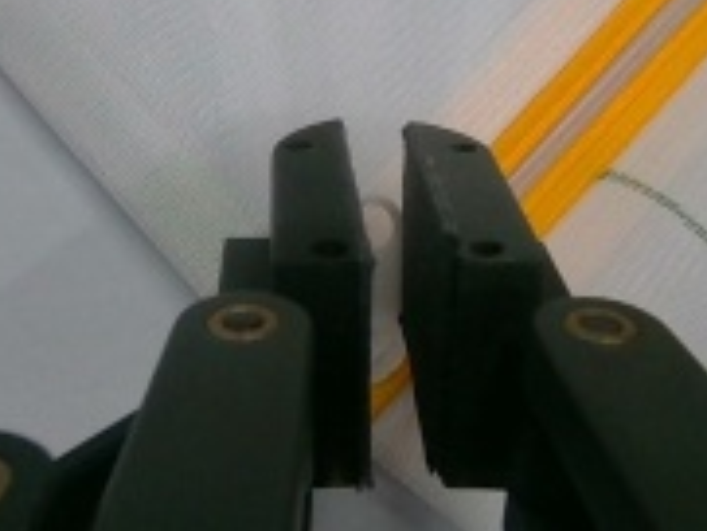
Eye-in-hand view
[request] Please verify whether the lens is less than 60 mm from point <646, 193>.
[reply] No
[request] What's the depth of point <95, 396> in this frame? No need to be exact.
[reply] 106 mm
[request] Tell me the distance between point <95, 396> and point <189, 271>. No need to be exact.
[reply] 20 mm
